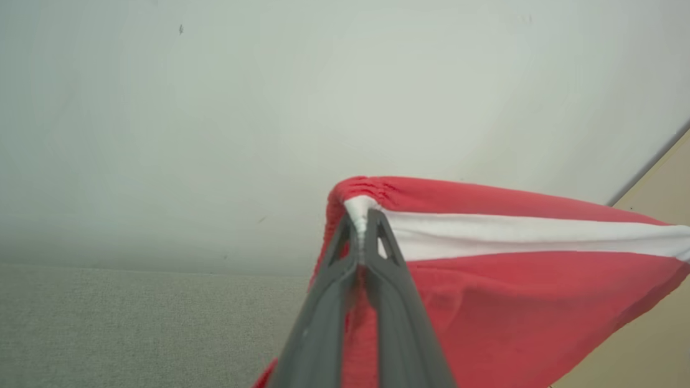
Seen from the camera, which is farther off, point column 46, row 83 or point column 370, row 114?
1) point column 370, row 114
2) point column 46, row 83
1) point column 370, row 114
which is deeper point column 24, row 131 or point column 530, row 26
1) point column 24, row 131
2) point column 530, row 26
2) point column 530, row 26
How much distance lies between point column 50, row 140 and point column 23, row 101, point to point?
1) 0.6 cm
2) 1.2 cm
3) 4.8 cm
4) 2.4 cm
3) 4.8 cm
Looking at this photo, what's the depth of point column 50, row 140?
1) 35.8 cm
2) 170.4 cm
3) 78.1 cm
1) 35.8 cm
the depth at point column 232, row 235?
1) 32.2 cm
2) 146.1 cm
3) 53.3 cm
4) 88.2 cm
3) 53.3 cm
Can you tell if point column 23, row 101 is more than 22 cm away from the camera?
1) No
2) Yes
2) Yes
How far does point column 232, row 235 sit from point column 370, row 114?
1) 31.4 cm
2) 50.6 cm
1) 31.4 cm
